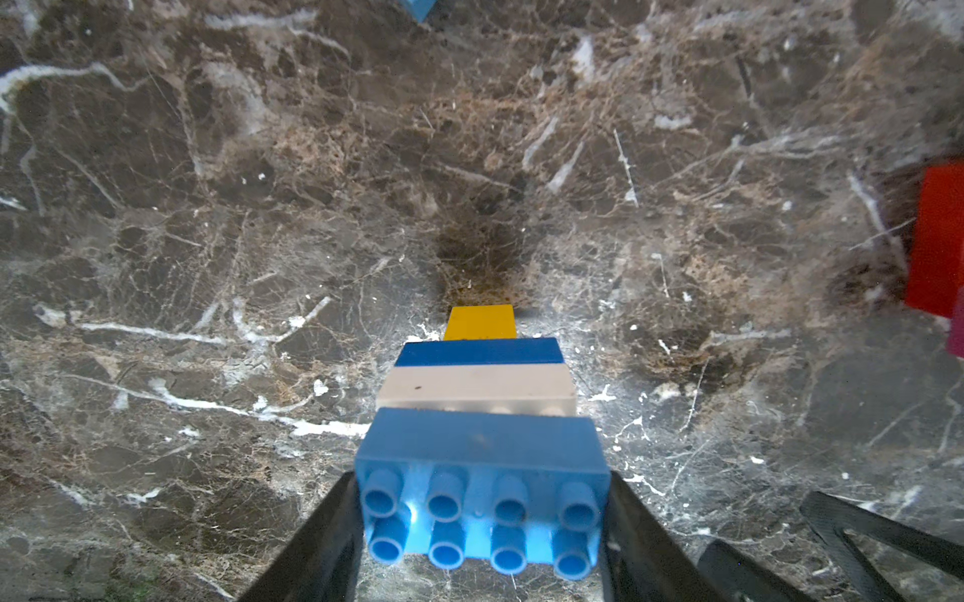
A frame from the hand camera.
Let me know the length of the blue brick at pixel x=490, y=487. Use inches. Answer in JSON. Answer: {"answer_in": 2.4}
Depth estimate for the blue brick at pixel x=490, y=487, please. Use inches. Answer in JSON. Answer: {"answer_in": 3.2}
